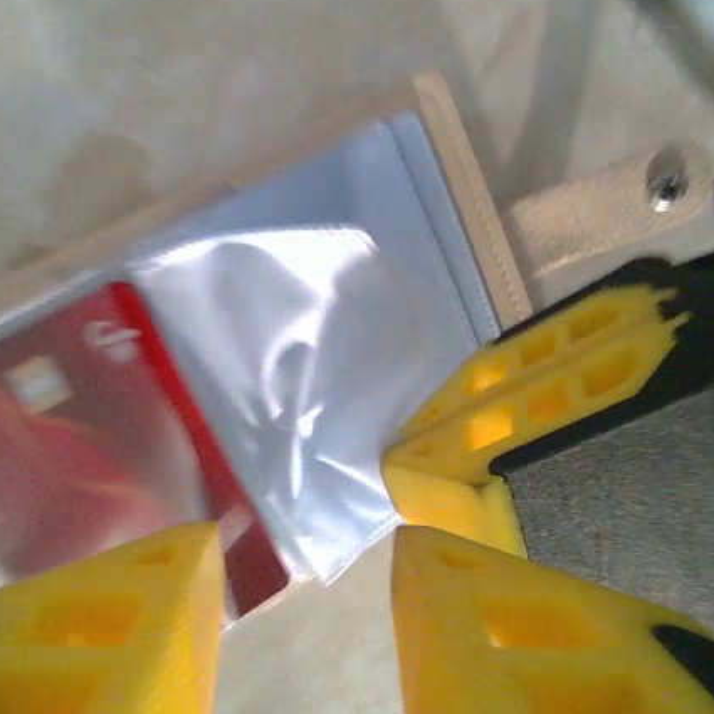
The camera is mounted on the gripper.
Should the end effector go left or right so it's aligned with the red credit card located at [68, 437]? left
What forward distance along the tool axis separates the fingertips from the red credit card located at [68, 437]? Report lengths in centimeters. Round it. 5
